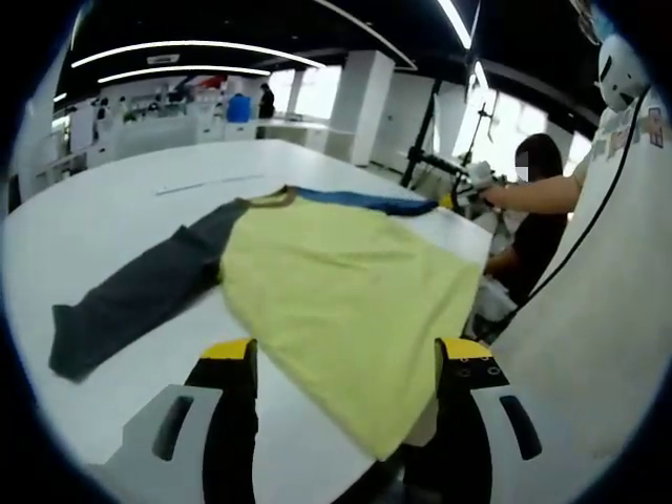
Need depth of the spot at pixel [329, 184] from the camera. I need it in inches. 23.3 inches
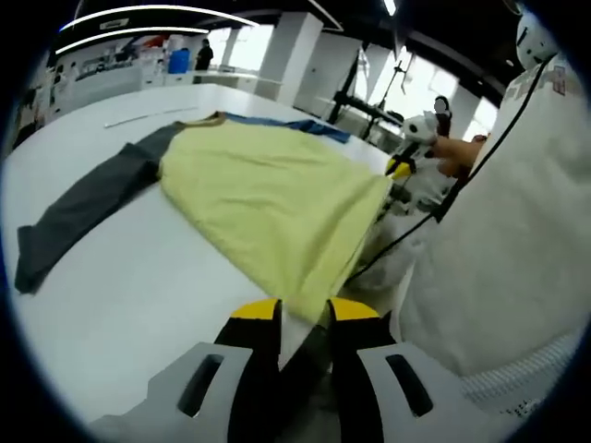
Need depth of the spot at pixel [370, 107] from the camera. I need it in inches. 30.1 inches
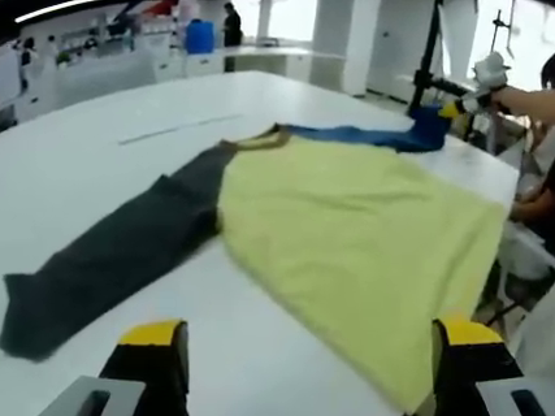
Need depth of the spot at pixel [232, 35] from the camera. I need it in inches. 154.3 inches
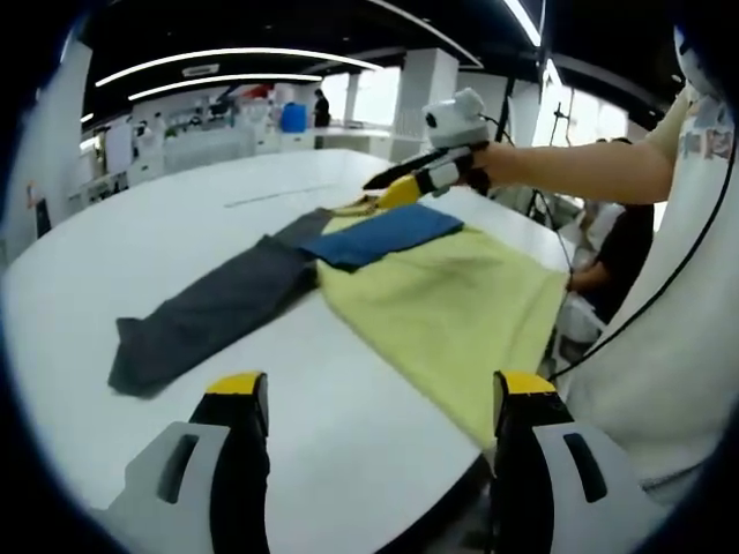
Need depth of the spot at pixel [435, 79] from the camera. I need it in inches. 119.7 inches
